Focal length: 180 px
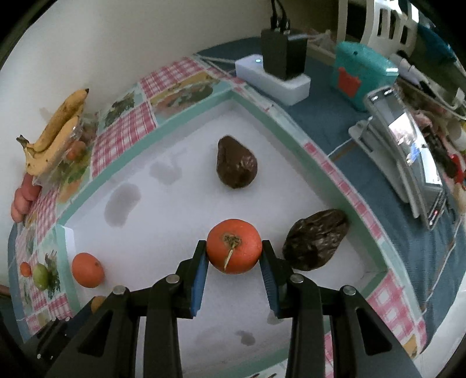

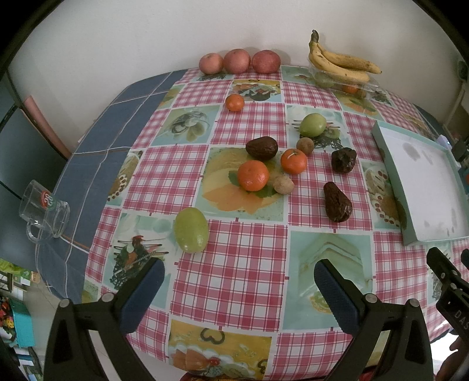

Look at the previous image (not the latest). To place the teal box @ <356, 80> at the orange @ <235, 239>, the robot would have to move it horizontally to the left in the image.
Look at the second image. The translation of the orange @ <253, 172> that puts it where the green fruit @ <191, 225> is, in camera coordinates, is 0.068m left, 0.060m down and 0.026m back.
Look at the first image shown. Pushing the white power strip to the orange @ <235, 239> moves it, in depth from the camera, closer
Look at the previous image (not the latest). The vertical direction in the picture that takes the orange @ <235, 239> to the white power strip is up.
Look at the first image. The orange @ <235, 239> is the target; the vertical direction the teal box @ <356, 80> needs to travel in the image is down.
